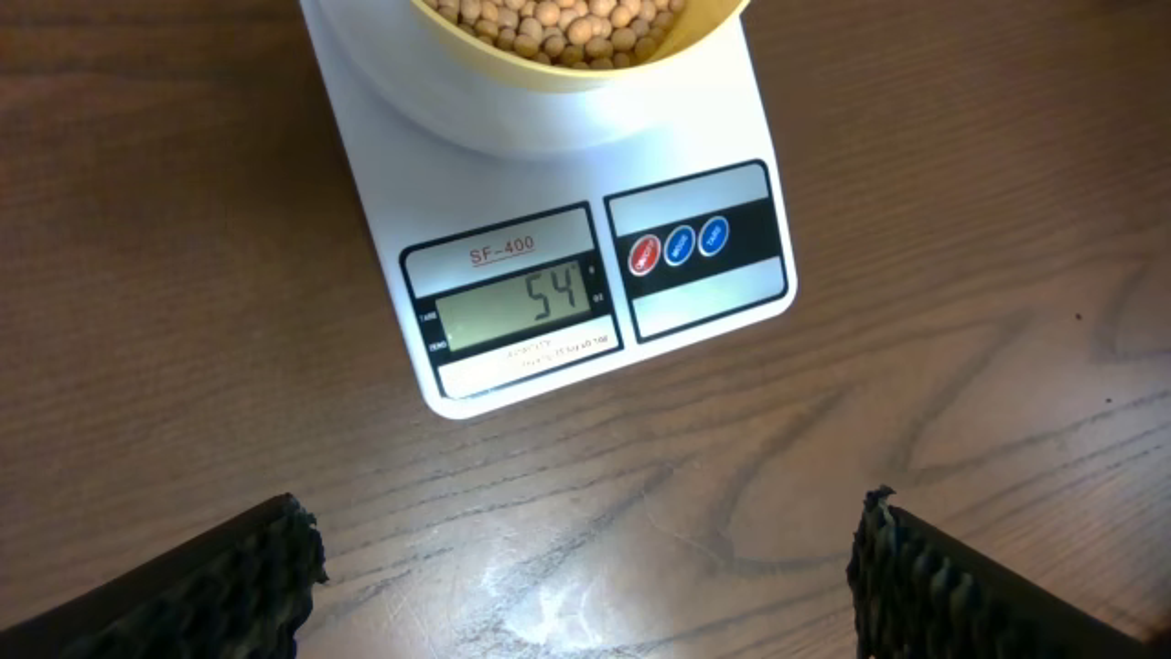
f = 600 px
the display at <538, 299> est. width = 0.7 inches
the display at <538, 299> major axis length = 2.0 inches
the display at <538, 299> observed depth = 8.3 inches
